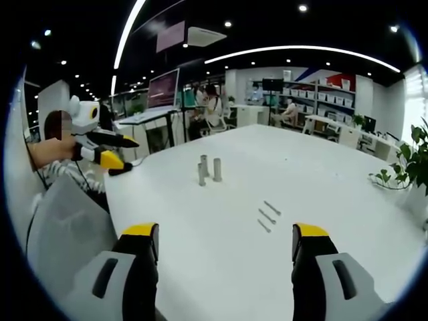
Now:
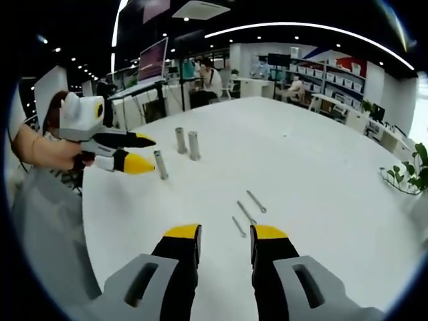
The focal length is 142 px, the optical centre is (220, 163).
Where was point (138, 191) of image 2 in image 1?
[173, 207]
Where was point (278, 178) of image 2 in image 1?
[285, 191]
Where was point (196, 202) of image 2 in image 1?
[227, 213]
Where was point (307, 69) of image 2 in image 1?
[299, 92]
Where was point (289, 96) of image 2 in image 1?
[282, 119]
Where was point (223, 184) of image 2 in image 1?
[245, 198]
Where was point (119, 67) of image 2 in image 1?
[119, 90]
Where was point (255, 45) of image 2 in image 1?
[250, 71]
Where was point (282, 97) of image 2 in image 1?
[275, 121]
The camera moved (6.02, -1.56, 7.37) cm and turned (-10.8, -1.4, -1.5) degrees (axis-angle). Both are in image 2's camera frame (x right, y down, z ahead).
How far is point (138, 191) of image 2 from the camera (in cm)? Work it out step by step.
Match in image 1: (173, 207)
Lens distortion: too large to triangulate
Estimated depth ≈ 24.1 cm
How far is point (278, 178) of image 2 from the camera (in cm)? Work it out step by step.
Match in image 1: (285, 191)
Lens distortion: too large to triangulate
Estimated depth ≈ 27.2 cm
